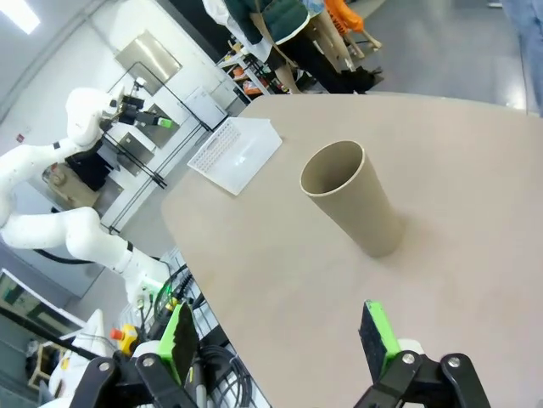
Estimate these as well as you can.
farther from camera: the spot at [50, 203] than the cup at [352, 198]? yes
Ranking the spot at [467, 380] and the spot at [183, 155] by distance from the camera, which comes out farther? the spot at [183, 155]
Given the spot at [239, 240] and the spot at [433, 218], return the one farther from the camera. the spot at [239, 240]
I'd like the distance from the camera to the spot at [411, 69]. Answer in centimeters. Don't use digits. two hundred nine centimetres
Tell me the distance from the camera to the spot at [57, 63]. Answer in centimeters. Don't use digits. two hundred ninety-four centimetres
